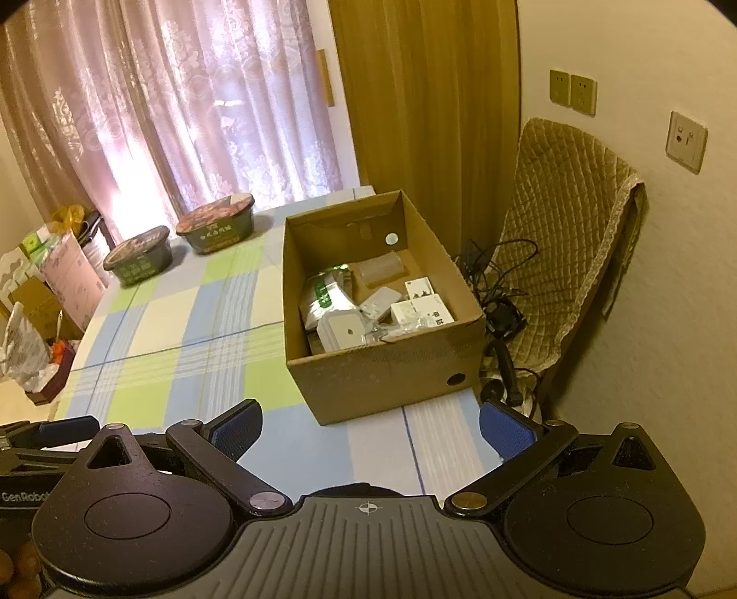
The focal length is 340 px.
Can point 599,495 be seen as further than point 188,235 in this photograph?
No

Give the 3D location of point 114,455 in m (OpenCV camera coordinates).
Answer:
(-0.065, 0.036, 0.067)

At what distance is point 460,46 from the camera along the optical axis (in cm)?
66.2

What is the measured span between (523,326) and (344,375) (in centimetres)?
71.0

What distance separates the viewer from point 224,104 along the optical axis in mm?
1327

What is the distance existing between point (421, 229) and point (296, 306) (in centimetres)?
22.4

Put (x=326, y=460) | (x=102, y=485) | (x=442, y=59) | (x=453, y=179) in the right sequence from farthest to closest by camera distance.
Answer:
1. (x=453, y=179)
2. (x=442, y=59)
3. (x=326, y=460)
4. (x=102, y=485)

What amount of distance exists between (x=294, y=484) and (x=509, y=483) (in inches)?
14.59

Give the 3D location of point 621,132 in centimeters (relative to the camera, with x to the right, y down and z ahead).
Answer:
(52.6, -38.1, 48.2)

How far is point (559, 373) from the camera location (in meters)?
0.995

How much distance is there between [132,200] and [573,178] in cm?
192.8

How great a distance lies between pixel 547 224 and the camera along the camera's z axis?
764 mm

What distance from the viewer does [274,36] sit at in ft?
3.706

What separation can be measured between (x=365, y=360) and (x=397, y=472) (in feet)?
0.461

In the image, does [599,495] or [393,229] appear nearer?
[599,495]

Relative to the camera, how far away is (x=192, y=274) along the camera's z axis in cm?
73.8

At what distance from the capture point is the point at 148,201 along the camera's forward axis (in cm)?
149.0

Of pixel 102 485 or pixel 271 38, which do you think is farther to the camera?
pixel 271 38

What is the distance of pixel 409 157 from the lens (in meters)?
0.870

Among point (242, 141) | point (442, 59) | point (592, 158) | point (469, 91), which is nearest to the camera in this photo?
point (592, 158)

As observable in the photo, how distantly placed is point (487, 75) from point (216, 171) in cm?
137.4

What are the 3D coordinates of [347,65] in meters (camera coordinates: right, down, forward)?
(-0.043, -0.610, 0.669)

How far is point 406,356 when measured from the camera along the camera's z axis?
359 mm
